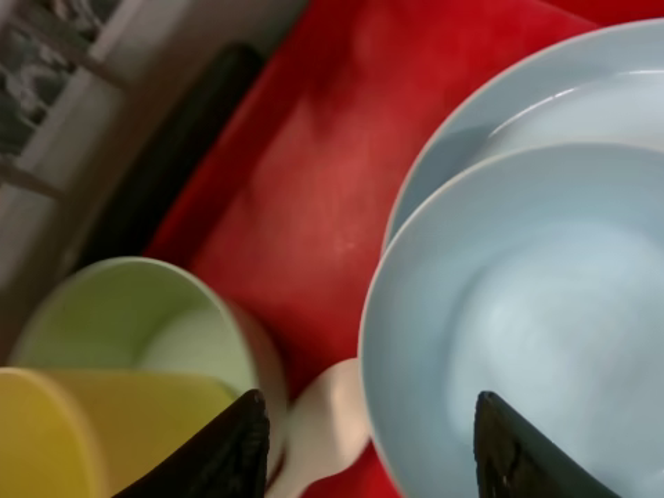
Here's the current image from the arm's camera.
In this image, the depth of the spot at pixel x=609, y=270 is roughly 6 inches.
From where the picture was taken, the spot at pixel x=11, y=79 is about 6 inches away.
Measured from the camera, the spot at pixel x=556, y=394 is 6 inches away.
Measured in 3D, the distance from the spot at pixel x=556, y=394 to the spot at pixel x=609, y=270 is 2 inches.
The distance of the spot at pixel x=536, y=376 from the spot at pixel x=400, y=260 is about 3 inches.
